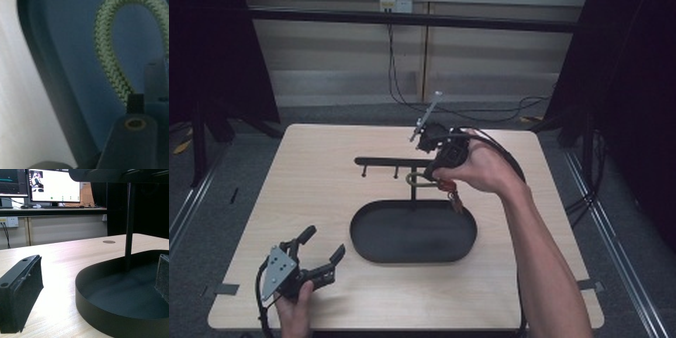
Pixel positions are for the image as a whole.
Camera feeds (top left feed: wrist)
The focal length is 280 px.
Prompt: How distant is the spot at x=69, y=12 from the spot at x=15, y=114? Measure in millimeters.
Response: Around 121 millimeters, point to point.

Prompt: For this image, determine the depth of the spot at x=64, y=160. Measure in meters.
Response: Approximately 0.308 meters.

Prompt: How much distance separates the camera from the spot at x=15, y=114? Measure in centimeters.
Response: 31.7 centimeters, roughly.

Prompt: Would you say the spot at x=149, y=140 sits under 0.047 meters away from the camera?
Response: no

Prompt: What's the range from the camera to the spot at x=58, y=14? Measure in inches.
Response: The camera is 12.1 inches from the spot at x=58, y=14.

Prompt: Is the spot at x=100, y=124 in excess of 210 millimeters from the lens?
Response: yes

